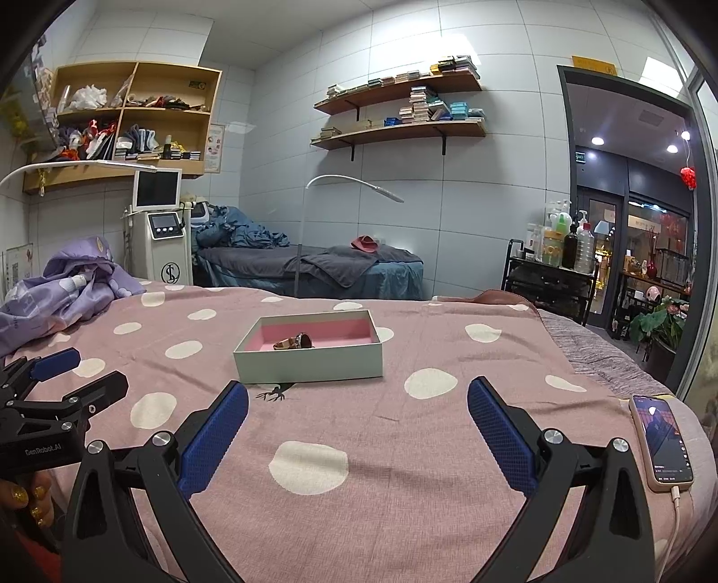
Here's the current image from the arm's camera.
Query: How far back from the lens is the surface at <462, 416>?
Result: Roughly 255 millimetres.
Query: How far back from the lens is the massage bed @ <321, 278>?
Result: Roughly 1122 millimetres.
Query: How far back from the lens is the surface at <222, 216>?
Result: Roughly 1916 millimetres.
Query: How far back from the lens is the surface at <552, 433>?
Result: Roughly 62 millimetres.
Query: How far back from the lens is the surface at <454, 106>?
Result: Roughly 1116 millimetres.
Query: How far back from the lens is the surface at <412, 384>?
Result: Roughly 332 millimetres.
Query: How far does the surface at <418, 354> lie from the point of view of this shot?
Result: 411 millimetres from the camera.
